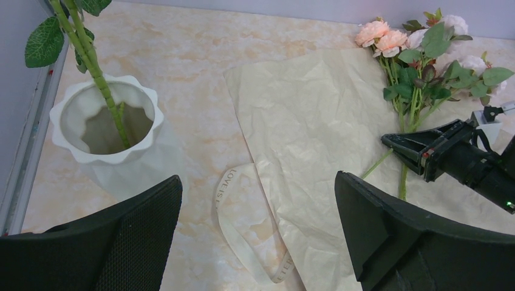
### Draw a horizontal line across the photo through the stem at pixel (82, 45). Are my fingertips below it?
Yes.

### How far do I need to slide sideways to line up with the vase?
99 millimetres to the left.

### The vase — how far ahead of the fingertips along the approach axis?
27 millimetres more.

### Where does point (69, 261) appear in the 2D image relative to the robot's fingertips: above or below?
Point (69, 261) appears below the robot's fingertips in the 2D image.

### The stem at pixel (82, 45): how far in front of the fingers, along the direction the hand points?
Looks like 68 millimetres.

